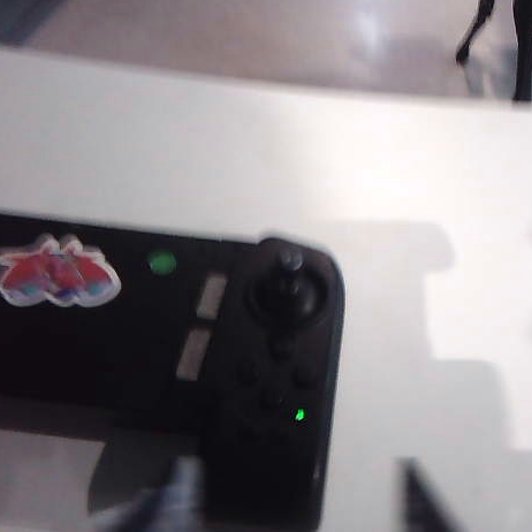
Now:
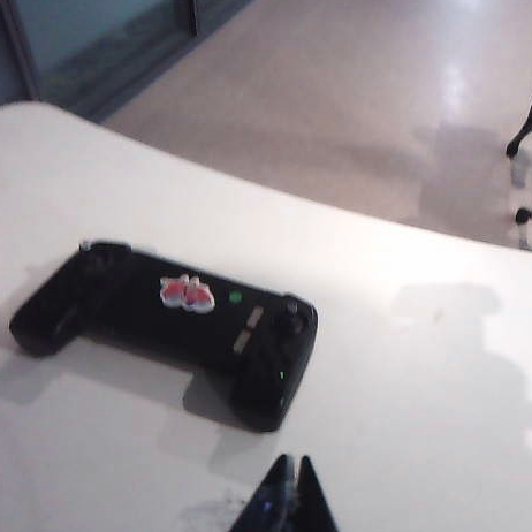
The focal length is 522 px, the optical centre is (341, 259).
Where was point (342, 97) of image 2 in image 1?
[261, 23]
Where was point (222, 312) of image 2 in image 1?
[141, 296]
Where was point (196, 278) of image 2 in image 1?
[70, 237]
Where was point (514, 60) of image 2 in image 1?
out of view
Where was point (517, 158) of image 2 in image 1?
[469, 64]
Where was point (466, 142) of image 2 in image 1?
[411, 54]
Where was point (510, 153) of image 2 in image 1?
[461, 59]
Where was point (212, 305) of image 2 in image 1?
[115, 287]
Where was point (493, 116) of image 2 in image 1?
[433, 23]
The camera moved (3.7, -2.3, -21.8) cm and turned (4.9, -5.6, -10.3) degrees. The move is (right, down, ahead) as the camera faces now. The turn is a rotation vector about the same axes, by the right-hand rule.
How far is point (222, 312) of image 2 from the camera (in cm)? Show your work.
Match in image 1: (141, 296)
Lens distortion: small
With the camera's turn undone = (141, 296) rotated by (-4.9, 5.6, 10.3) degrees = (189, 308)
Parallax in x = 189 - 222 = -33 px
Pixels from centre = 189 - 341 = -152 px
Depth = (focal length × move right - pixels from centre × move ahead) / parallax = (522 × 3.7 - (-152) × (-21.8)) / (-33) = (1931.4 - 3313.6) / (-33) = -1382.2 / (-33) = 41.9 cm
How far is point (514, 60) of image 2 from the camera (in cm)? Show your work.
Match in image 1: out of view, so can't triangulate
Depth ≈ 256.0 cm
